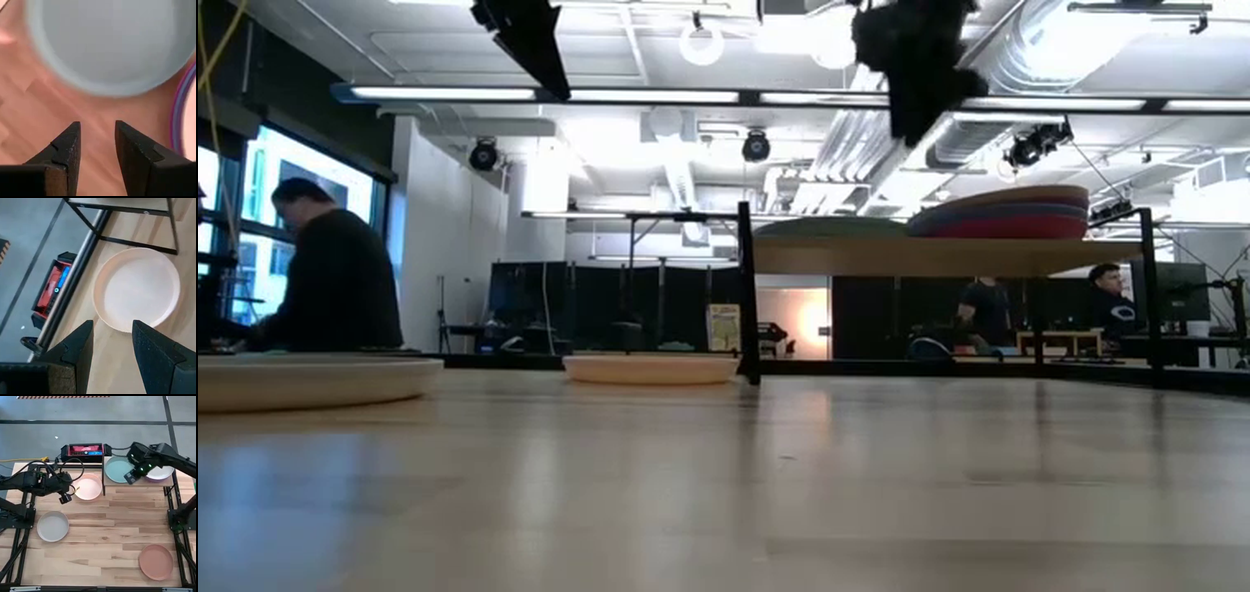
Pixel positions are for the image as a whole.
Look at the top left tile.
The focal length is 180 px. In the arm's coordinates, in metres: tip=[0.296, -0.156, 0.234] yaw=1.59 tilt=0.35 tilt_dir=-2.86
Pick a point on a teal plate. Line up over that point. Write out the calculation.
Teal plate: at (116, 37)
Spot straight below the gripper: (99, 104)
Error right in the image ≈ 0.020 m
Error up in the image ≈ 0.087 m
Image right, in the arm's axes = (cos(yaw), sin(yaw)) = (cos(1.59), sin(1.59)) = (-0.019, 1.000)
Image up, in the arm's axes = (-sin(yaw), cos(yaw)) = (-1.000, -0.019)
Move = error right * image right + error up * image up = 0.020 * (-0.019, 1.000) + 0.087 * (-1.000, -0.019) = (-0.087, 0.018) m
Goal = tip + move = (0.296, -0.156) + (-0.087, 0.018) = (0.209, -0.138) m
Length of the move = sqrt((-0.087)^2 + 0.018^2) = 0.089 m
Lined up to begin with (within 0.02 m)? 0.089 >= 0.02, so no
